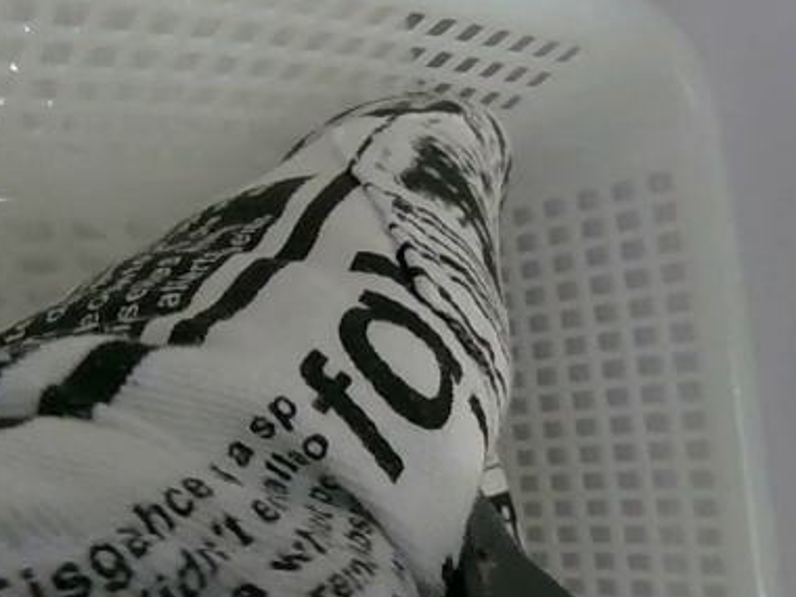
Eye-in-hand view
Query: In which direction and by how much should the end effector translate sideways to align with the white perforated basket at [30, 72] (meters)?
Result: left 0.089 m
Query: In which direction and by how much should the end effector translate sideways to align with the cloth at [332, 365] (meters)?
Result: left 0.011 m
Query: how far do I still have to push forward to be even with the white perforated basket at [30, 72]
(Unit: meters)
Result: around 0.093 m
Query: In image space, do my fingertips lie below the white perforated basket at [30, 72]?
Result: yes
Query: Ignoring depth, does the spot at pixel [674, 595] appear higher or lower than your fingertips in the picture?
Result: lower
